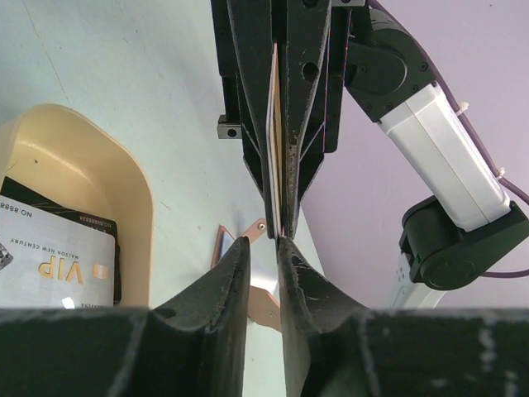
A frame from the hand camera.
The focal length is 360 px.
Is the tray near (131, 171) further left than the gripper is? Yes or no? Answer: Yes.
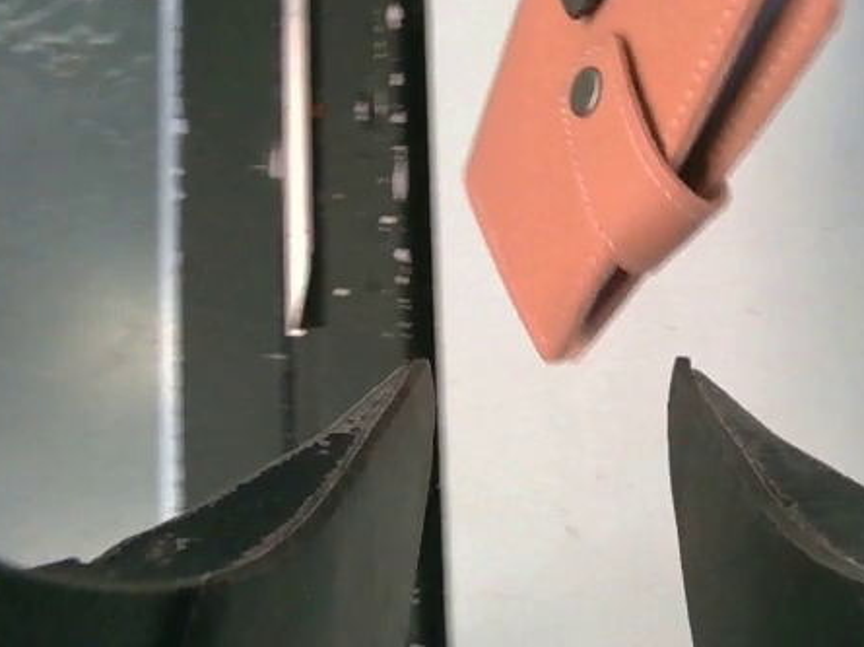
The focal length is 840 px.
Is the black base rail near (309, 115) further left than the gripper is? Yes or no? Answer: Yes.
